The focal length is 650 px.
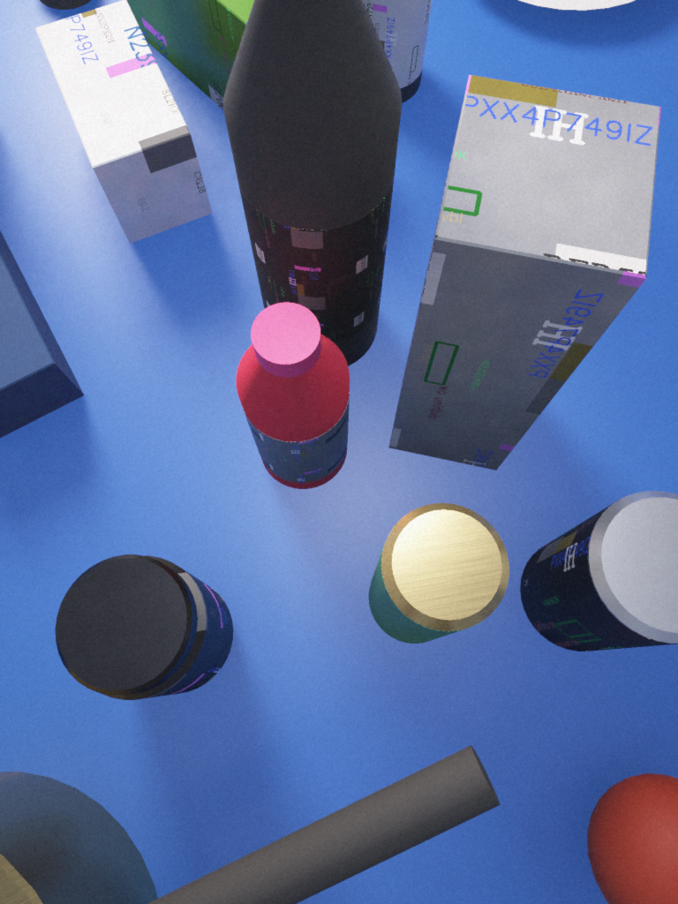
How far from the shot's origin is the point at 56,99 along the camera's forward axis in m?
0.52

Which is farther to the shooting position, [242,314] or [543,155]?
[242,314]

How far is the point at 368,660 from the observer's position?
383 mm

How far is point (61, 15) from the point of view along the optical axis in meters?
0.55

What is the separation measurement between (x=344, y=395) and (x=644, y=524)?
0.485 ft

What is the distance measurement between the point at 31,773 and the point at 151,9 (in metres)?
0.53

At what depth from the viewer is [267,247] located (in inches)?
12.87

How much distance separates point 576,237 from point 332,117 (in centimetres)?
10.5

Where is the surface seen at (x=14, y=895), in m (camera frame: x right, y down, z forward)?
(-0.170, 0.232, 0.342)

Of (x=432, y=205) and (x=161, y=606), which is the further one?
(x=432, y=205)

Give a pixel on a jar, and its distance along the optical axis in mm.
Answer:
(142, 629), 284 mm

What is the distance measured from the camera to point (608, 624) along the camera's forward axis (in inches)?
11.38

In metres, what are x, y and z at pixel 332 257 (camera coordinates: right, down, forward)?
(-0.003, -0.096, 0.321)

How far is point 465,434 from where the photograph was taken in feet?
1.23

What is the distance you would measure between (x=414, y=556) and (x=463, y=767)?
0.08m

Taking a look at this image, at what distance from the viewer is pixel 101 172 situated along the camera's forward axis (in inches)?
16.09

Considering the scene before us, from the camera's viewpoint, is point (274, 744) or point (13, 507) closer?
point (274, 744)

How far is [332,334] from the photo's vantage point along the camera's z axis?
39.4 cm
